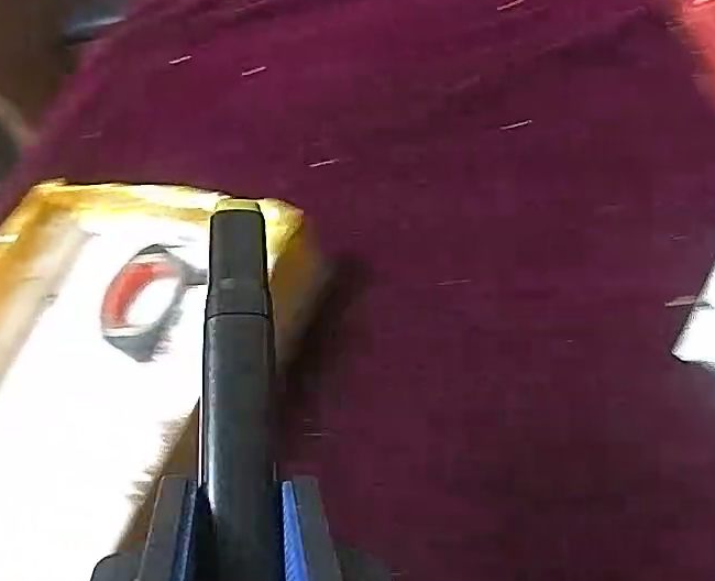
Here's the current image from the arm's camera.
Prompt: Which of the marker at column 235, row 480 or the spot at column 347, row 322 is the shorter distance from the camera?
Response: the marker at column 235, row 480

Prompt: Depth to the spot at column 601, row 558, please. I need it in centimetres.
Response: 18.2 centimetres

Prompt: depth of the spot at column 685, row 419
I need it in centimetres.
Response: 19.3 centimetres

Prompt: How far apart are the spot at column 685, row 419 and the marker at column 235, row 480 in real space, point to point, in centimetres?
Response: 14.8 centimetres

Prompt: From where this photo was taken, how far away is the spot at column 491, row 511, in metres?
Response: 0.205 metres

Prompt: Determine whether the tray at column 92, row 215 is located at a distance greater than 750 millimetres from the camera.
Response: no

